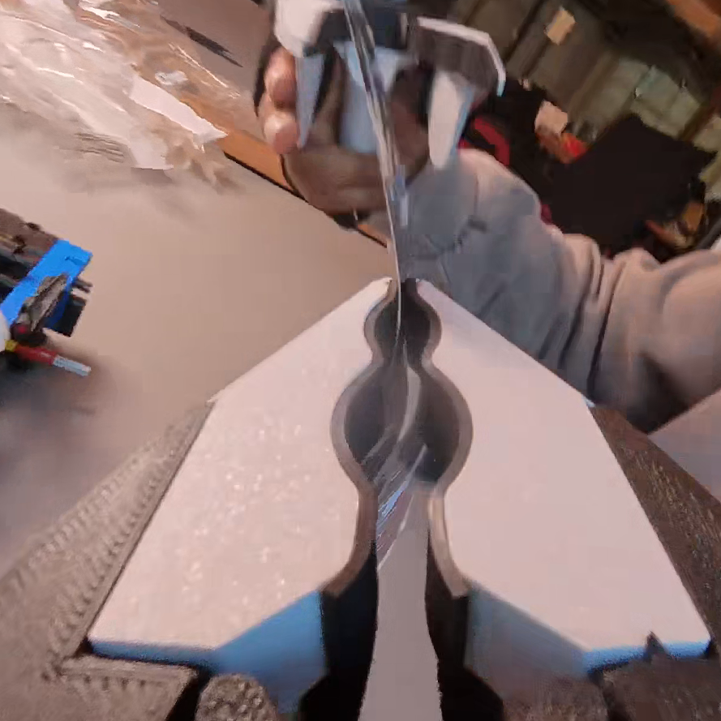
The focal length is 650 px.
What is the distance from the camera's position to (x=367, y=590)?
3.12 inches

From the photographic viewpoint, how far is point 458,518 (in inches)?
3.08

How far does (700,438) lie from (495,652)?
35.1 centimetres

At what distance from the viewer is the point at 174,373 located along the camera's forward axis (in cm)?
37.6

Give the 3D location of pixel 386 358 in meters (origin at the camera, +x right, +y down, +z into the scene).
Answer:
(0.006, -0.001, 0.126)

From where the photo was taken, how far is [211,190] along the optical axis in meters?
0.615

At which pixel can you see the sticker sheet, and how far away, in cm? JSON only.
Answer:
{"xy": [380, 107], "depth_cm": 16.1}

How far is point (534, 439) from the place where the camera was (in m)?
0.089

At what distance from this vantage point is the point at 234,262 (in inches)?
20.68

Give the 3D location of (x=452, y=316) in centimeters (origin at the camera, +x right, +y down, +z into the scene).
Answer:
(1.7, -0.8, 11.6)

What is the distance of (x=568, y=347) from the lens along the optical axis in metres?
0.475

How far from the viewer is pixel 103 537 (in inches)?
3.08
